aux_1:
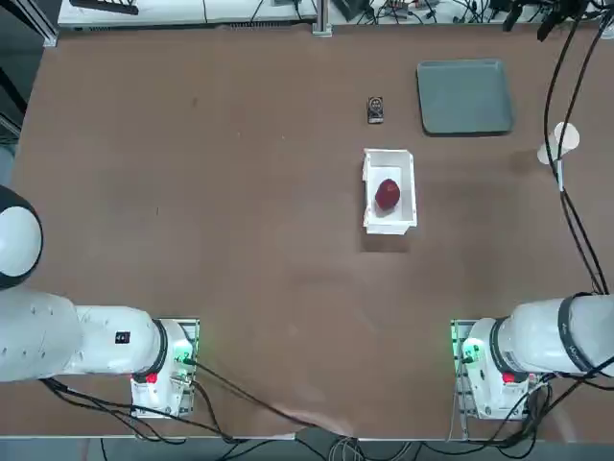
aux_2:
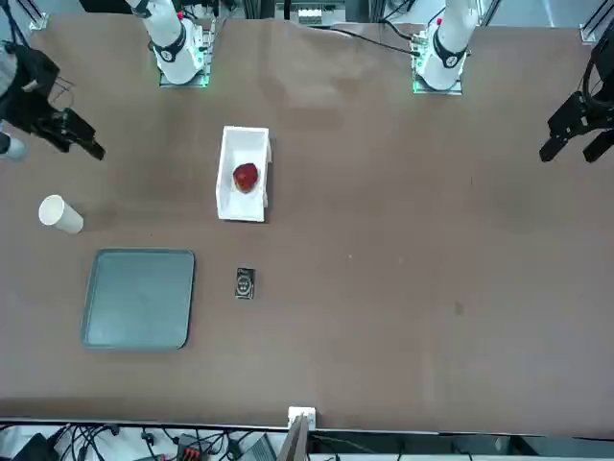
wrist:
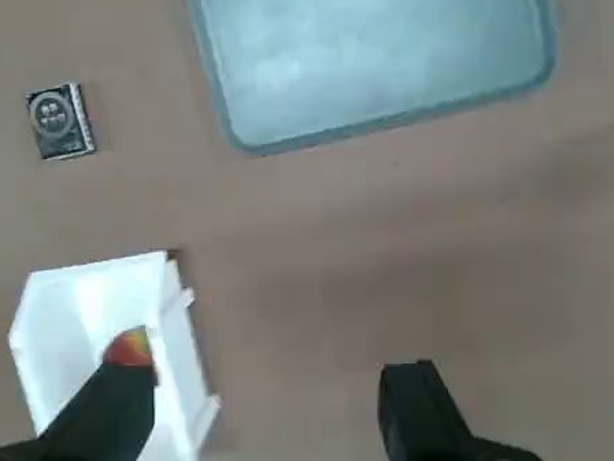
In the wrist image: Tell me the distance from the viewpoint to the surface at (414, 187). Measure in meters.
0.567
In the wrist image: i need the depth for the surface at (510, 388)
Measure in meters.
0.609
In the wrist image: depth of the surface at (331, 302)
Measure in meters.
0.603
